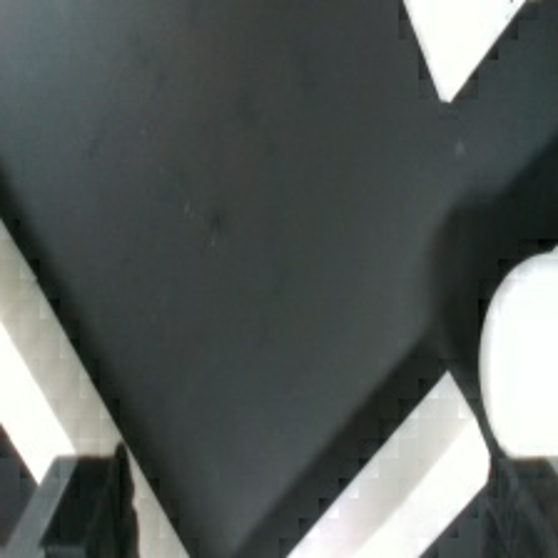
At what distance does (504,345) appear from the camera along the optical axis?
176 mm

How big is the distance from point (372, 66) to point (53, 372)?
169 millimetres

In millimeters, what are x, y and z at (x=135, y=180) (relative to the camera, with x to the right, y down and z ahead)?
(-70, -25, 189)

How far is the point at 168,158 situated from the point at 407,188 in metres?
0.117

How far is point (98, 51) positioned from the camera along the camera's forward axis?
0.585 feet

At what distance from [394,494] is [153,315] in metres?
0.131

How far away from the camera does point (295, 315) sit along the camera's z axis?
0.203 meters

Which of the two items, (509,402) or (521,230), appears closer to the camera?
(509,402)

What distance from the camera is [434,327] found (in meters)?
0.207

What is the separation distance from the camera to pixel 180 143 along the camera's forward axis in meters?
0.187

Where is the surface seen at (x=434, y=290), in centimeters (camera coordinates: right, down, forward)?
(7.9, 0.5, 20.4)

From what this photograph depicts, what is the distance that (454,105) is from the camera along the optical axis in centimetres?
18.9

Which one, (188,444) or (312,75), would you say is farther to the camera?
(188,444)

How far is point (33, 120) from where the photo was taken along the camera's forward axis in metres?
0.182

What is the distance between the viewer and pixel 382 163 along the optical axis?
0.631 ft

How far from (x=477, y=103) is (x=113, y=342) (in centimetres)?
19.2

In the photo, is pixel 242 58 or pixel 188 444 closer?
pixel 242 58

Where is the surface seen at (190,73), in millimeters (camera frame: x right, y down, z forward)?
(-43, -52, 182)

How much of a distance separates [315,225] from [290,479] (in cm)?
8.2

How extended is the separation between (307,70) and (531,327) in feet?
0.387

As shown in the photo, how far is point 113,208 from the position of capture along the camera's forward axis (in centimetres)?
19.0
